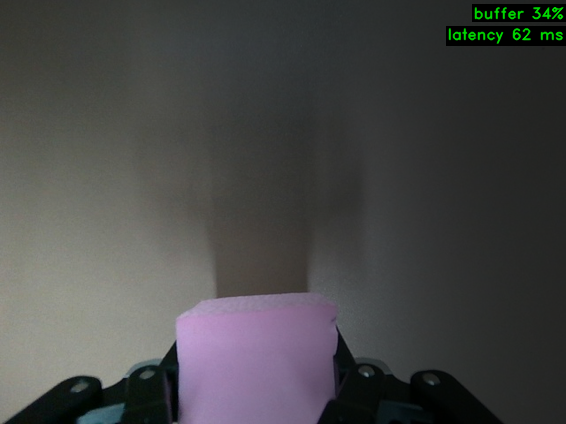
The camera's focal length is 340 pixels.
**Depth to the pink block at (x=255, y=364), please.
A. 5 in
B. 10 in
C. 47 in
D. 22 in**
A

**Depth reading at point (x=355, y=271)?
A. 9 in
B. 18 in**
A

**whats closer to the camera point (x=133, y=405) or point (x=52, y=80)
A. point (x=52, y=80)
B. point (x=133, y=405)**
B

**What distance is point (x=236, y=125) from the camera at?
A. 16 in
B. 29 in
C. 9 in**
C

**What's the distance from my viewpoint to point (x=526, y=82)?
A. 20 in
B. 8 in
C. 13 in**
B

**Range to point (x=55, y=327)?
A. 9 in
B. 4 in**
A

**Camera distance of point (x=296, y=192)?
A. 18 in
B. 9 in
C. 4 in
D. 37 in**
B

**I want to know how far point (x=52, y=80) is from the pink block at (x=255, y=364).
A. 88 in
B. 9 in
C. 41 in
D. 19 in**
B

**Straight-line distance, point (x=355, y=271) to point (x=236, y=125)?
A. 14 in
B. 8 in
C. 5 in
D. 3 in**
C

